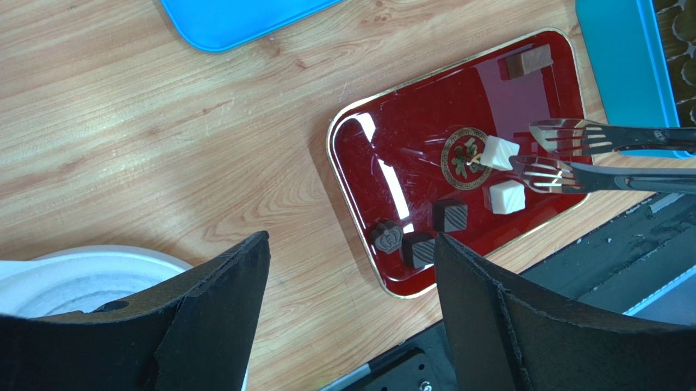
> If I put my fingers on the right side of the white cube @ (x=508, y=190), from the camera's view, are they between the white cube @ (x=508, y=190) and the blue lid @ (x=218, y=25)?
no
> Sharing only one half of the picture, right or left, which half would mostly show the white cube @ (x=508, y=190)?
right
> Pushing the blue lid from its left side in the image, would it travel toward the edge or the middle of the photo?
the middle
